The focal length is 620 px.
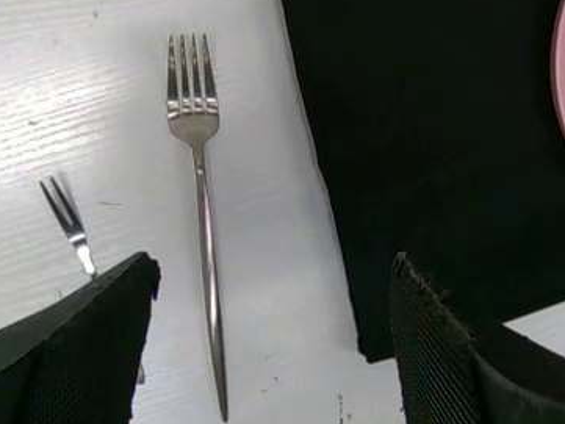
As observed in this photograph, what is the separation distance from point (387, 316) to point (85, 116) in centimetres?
20.5

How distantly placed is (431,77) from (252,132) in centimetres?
10.6

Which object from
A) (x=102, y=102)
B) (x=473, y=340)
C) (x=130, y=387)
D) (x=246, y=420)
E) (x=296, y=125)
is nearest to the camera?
(x=473, y=340)

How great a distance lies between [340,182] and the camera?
13.57 inches

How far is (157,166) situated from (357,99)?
11.5 centimetres

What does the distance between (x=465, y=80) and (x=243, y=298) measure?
0.179 m

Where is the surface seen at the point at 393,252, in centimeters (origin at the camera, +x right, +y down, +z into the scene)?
(6.5, 2.4, 36.0)

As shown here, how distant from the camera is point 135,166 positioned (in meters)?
0.328

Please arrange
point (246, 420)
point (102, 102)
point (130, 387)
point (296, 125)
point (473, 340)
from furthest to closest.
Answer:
point (246, 420), point (296, 125), point (102, 102), point (130, 387), point (473, 340)

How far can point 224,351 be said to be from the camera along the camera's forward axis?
361 mm

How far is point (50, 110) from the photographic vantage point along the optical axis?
31.3 centimetres

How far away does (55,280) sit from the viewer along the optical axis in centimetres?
33.1

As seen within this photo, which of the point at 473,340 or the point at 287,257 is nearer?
the point at 473,340

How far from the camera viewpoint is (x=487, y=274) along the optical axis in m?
0.377

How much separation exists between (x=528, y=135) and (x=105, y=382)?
31.8 cm

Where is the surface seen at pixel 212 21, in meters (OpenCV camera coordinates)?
(-0.037, -0.100, 0.321)

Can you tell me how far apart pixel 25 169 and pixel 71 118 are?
0.035 m

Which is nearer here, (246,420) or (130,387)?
(130,387)

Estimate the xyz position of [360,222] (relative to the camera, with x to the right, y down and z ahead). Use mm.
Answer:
(45, 6, 353)

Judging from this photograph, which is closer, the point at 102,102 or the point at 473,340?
the point at 473,340

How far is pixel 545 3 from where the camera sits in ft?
1.159

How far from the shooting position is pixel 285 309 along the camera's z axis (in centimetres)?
36.3

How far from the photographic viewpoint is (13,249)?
32.3 cm
